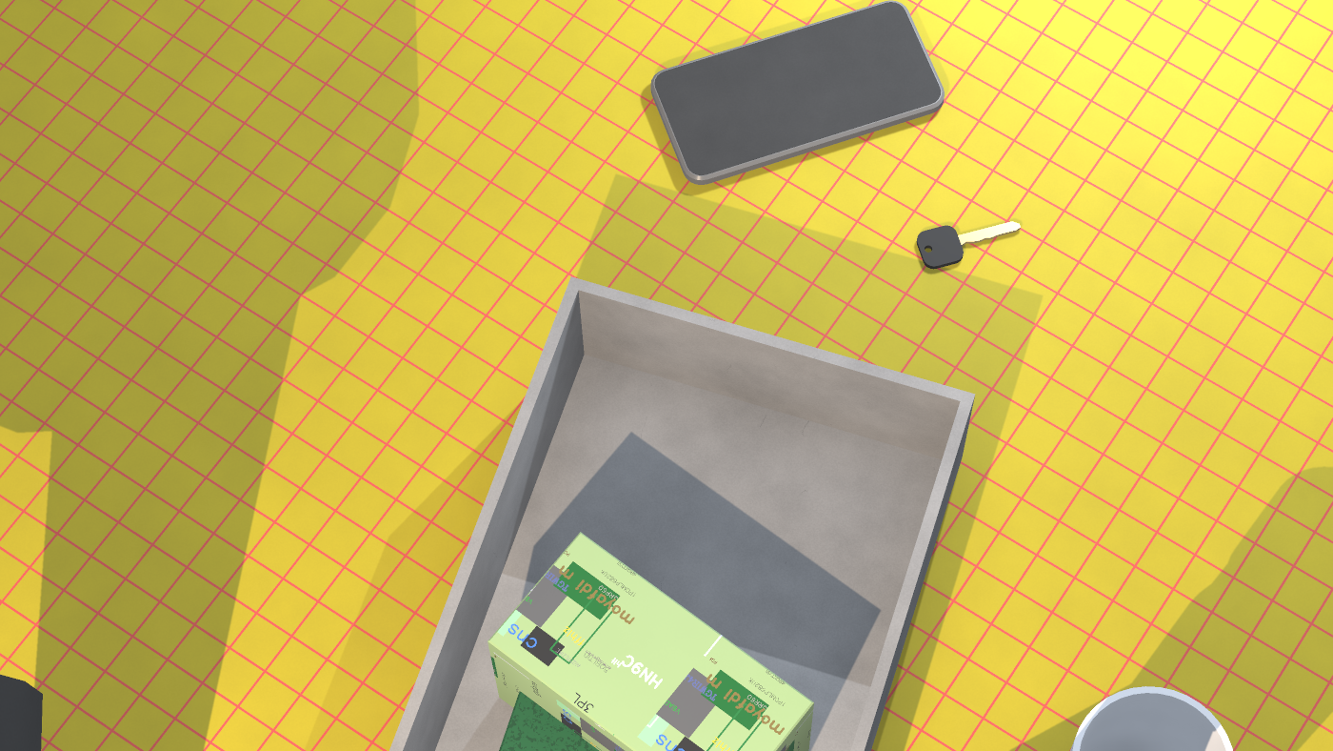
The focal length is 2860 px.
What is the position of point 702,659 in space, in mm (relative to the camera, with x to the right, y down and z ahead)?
(16, 126, 1273)

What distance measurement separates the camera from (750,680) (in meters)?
1.27

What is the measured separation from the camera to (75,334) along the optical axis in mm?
1437

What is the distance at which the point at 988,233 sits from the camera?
1451mm

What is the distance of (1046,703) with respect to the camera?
1.35m

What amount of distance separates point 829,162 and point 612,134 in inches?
4.47

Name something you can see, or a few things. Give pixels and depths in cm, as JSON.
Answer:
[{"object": "phone", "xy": [796, 91], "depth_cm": 148.1}]

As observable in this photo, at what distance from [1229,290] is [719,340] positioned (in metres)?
0.27

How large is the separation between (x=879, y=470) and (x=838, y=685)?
4.44 inches

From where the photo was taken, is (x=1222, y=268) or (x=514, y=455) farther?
(x=1222, y=268)

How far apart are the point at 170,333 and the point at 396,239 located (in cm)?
12.3

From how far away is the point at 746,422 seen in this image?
140.9 cm

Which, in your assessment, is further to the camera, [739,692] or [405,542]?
[405,542]

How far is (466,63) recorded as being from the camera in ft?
4.92

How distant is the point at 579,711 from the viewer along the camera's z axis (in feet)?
4.15

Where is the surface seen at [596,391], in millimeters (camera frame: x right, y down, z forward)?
(-35, 8, 1417)

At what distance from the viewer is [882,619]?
1365 mm

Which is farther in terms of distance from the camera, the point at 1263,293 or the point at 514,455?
the point at 1263,293
